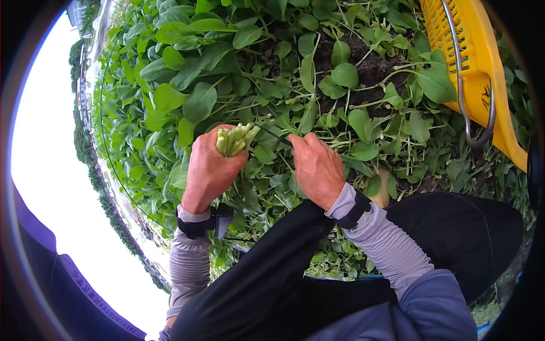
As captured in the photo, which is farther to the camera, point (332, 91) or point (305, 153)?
point (332, 91)

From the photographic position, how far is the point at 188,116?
312 mm

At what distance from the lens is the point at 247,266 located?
216 mm

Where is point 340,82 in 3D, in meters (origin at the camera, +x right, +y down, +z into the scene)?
(0.122, -0.167, 0.282)

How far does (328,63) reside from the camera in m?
0.296

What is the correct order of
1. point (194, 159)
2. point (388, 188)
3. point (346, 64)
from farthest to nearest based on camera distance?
point (388, 188) → point (346, 64) → point (194, 159)

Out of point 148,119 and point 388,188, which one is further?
point 388,188

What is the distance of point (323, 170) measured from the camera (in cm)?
27.4

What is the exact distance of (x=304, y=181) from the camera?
11.33 inches

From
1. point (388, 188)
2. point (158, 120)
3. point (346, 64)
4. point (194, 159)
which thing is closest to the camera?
point (194, 159)

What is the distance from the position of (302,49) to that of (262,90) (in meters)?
0.142

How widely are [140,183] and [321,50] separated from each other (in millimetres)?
744

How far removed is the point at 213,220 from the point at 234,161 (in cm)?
11.0

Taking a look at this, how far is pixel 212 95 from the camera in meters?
0.299

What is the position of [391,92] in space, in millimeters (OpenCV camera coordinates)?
(195, -131, 224)

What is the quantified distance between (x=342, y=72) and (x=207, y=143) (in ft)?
0.893

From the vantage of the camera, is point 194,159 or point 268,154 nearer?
point 194,159

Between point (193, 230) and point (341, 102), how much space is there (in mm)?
374

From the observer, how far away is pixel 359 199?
0.890ft

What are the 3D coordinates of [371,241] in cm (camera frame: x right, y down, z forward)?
(16.2, 12.1, 24.6)

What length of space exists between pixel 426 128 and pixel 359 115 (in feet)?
0.540

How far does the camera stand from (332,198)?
0.266 metres

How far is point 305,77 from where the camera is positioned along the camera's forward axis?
0.286 m
